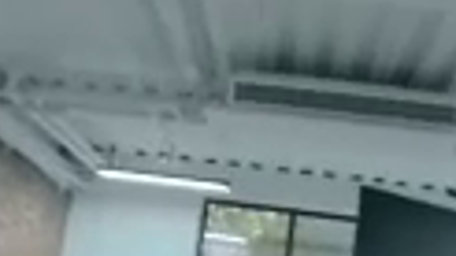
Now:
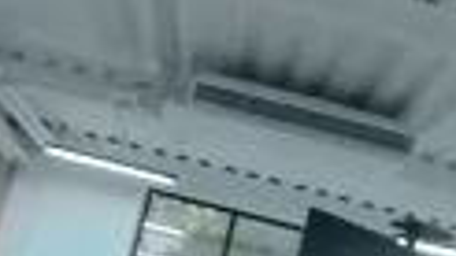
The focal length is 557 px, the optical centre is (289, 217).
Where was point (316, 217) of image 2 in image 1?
[371, 204]
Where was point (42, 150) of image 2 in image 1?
[95, 173]
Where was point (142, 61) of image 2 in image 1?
[179, 70]
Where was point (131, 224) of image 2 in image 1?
[192, 236]
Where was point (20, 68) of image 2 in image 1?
[61, 95]
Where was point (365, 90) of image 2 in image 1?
[408, 67]
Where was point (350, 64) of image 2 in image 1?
[388, 42]
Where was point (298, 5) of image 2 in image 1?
out of view
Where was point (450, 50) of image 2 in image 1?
out of view
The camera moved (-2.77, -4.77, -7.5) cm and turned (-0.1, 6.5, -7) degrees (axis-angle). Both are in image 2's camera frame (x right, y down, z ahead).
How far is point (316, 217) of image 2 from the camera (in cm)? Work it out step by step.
Match in image 1: (371, 204)
Lens distortion: small
Without the rotation = (371, 204) rotated by (0.1, -6.5, 7) degrees = (308, 209)
Parallax in x = 308 - 316 = -8 px, too small to triangulate
Depth ≈ 169.9 cm
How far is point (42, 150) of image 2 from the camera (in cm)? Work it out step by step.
Match in image 1: (95, 173)
Lens distortion: too large to triangulate
Depth ≈ 455.2 cm
